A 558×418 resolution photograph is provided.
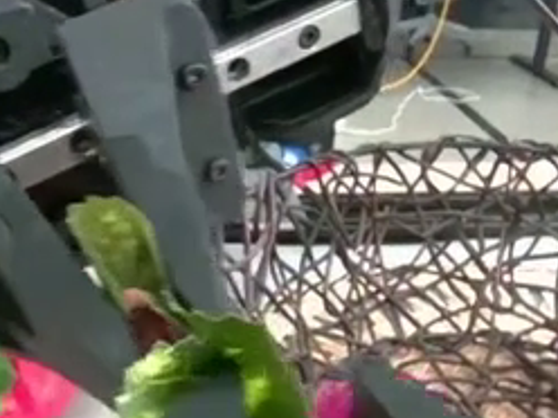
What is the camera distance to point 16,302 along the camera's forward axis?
0.385 ft

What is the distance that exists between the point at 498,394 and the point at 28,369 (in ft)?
0.811

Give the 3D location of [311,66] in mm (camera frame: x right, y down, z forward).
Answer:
(8, -38, 203)

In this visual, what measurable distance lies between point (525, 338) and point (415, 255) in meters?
0.111

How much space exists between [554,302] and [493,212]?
4.72 inches

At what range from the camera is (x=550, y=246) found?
0.556m

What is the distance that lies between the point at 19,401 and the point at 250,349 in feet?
0.979

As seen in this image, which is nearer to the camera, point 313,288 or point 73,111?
point 73,111

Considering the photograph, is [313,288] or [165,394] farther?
[313,288]

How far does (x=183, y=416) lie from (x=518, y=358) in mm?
374

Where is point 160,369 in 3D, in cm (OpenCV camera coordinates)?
(-1.5, 2.1, 9.2)

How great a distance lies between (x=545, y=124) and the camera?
10.636 ft

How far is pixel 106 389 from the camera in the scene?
0.112m

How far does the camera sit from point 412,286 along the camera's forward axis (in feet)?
1.560

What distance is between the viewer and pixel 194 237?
12.0cm

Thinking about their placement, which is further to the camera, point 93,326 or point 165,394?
point 93,326

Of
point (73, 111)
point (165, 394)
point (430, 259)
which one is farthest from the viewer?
point (430, 259)

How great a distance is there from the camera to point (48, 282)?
117 mm

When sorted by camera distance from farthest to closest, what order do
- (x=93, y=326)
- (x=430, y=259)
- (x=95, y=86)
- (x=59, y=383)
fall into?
1. (x=430, y=259)
2. (x=59, y=383)
3. (x=95, y=86)
4. (x=93, y=326)

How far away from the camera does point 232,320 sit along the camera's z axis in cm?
9.4

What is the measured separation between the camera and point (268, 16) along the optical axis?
0.184m

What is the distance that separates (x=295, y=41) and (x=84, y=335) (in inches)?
3.87

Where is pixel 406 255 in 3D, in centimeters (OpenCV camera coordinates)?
(9.0, 3.4, 52.8)
